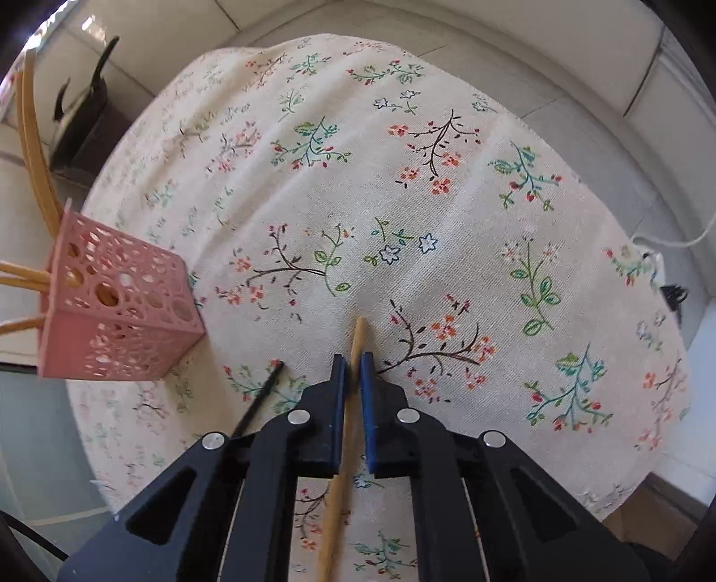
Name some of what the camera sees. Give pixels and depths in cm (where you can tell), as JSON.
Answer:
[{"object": "pink holder", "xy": [117, 308], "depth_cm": 9.7}, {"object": "power strip", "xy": [653, 259]}, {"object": "floral tablecloth", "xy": [402, 201], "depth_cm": 13.0}, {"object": "black chopstick", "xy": [259, 398], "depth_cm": 13.5}]

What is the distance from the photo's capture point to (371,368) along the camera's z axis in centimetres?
10.9

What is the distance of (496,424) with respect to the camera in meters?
0.103

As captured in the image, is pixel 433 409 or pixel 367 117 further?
pixel 367 117

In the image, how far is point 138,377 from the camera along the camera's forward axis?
0.141 metres

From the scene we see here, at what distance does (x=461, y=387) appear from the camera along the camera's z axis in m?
0.112

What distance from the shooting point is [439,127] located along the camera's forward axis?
0.131 metres

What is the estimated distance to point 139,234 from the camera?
0.651 feet

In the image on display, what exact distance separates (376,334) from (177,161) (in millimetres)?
239

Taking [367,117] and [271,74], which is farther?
[271,74]

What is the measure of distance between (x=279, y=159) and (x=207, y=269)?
0.085 metres

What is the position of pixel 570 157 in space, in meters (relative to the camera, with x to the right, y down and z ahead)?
(0.394, -0.252, 0.336)

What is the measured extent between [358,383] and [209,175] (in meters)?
0.184

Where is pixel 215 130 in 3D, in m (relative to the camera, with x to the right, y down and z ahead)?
(-0.123, -0.148, 0.191)

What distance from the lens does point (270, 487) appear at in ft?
0.168

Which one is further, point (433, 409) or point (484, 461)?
point (433, 409)

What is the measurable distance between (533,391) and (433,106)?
165 millimetres

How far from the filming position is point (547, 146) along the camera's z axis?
0.113m
